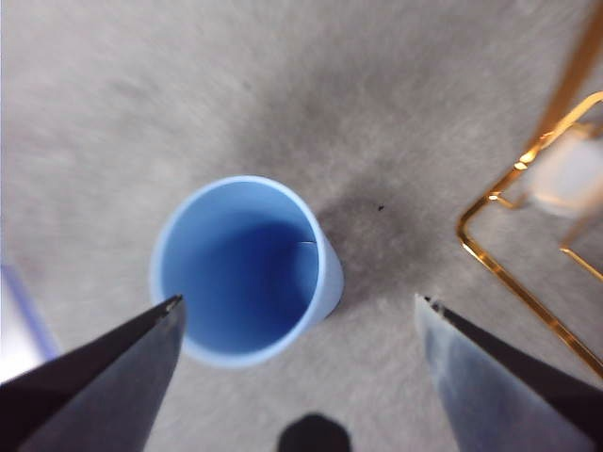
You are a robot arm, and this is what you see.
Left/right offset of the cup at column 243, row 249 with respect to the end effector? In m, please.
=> Left 0.040 m
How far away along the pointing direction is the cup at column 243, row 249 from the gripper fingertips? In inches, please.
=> 4.8 in
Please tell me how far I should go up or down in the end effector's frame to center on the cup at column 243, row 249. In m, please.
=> Down 0.035 m
